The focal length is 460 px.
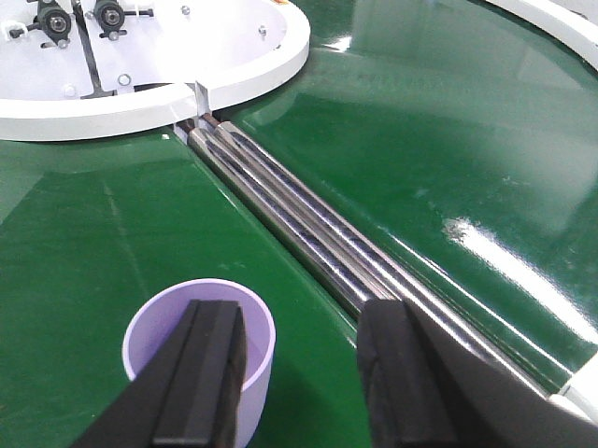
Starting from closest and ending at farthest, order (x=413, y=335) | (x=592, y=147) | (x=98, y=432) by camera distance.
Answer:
(x=98, y=432)
(x=413, y=335)
(x=592, y=147)

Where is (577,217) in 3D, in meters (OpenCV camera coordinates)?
(0.298, 0.010, 0.494)

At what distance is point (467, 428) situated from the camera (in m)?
0.070

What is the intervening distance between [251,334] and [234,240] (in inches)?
6.90

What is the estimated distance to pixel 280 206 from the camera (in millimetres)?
489

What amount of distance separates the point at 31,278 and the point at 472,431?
414 mm

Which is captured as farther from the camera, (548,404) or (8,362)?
(8,362)

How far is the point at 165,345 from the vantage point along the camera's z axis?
9.6 centimetres

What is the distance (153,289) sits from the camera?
39.4 centimetres

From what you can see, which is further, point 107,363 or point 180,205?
point 180,205

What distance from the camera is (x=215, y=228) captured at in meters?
0.457

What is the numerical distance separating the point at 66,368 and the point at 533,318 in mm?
371

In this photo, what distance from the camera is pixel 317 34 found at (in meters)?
0.871

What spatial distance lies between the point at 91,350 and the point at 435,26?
86.7cm

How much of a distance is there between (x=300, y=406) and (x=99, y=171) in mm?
344

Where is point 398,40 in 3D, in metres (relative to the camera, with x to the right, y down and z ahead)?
(0.188, -0.315, 0.866)

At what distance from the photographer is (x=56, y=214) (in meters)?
0.458

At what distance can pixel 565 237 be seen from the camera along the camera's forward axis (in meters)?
0.471

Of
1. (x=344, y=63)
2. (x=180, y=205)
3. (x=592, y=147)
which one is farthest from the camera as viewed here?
(x=344, y=63)

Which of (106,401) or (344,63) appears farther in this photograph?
(344,63)

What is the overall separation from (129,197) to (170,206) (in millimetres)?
46

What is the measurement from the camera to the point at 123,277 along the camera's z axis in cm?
40.2

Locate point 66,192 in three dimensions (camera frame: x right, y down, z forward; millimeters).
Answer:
(-240, -16, 483)
